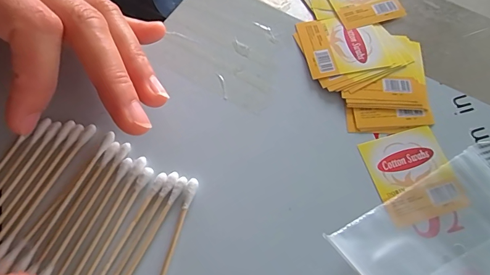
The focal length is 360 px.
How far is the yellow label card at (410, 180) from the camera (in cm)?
17.4
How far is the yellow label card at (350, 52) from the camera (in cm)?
20.1
